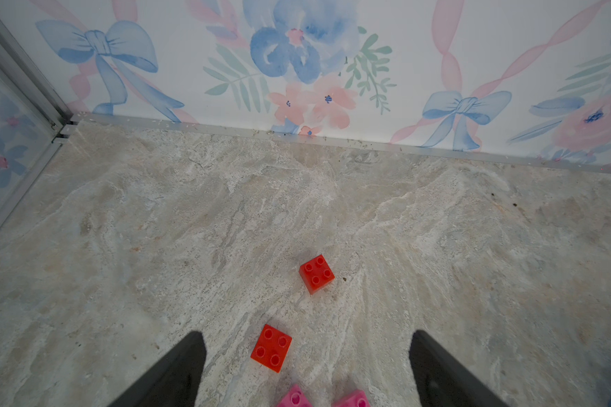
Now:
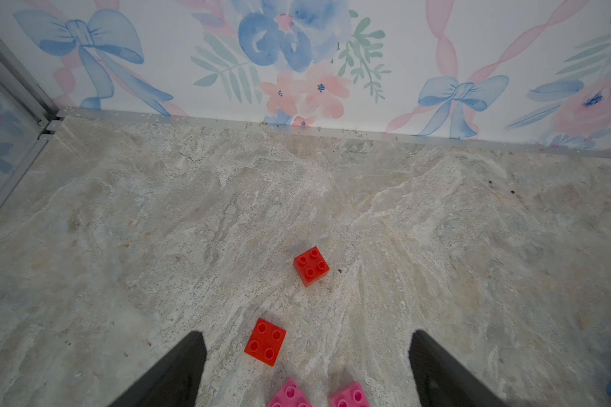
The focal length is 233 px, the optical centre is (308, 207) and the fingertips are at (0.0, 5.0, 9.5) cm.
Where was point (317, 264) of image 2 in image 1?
[322, 272]
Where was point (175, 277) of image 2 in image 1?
[184, 282]
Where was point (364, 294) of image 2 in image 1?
[368, 302]
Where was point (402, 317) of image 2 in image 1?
[405, 327]
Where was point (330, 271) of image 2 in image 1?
[335, 279]
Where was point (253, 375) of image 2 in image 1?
[258, 380]
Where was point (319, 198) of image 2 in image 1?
[325, 207]
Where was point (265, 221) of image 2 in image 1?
[272, 228]
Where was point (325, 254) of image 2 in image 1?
[330, 262]
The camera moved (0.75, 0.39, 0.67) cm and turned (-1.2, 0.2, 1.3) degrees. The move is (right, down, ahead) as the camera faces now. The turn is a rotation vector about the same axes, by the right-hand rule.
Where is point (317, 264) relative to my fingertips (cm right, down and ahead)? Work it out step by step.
In image 1: (322, 272)
Lens distortion: small
With the camera's turn undone = (322, 272) rotated by (1.2, -0.2, -1.3) degrees = (323, 266)
Parallax in x = 323 - 317 = 6 px, too small to triangulate
Depth by eye ≈ 27.3 cm
Right of the camera ≈ 1.0 cm
Down from the camera ≈ 6.3 cm
From the fingertips = (right, down, depth) - fingertips = (1.0, 6.3, 27.3) - (0.0, 5.0, 9.5) = (1.0, 1.3, 17.8) cm
Between the fingers? no
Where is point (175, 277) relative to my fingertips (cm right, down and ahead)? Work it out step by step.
In image 1: (184, 282)
Lens distortion: small
With the camera's turn undone = (184, 282) rotated by (1.2, -0.2, -1.3) degrees = (185, 280)
Parallax in x = 185 - 175 = 10 px
Pixels from centre = 185 - 308 = -123 px
Depth = (focal length * move right - pixels from centre * move ahead) / parallax = (233 * 0.75 - (-123) * 0.67) / 10 = (174.75 - (-82.41)) / 10 = 257.16 / 10 = 25.7 cm
Right of the camera ≈ -14.6 cm
Down from the camera ≈ 7.3 cm
From the fingertips = (right, down, depth) - fingertips = (-14.6, 7.3, 25.7) - (0.0, 5.0, 9.5) = (-14.6, 2.3, 16.2) cm
Between the fingers? no
